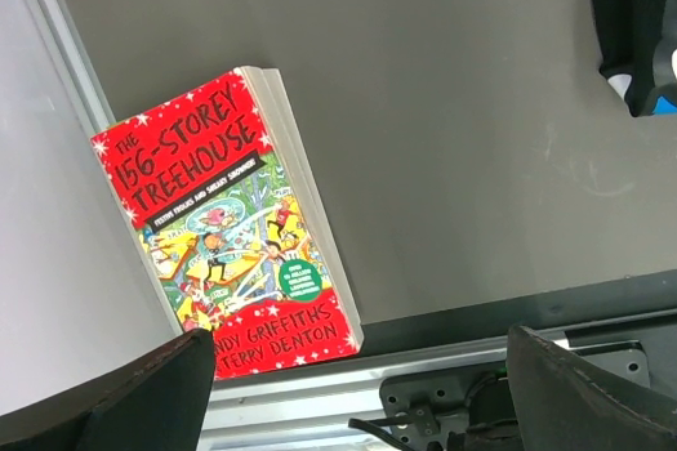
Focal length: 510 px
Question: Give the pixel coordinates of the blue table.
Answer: I'd need a view that shows the blue table, and this one doesn't.

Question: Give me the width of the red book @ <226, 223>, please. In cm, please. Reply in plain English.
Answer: Around 13.2 cm across.

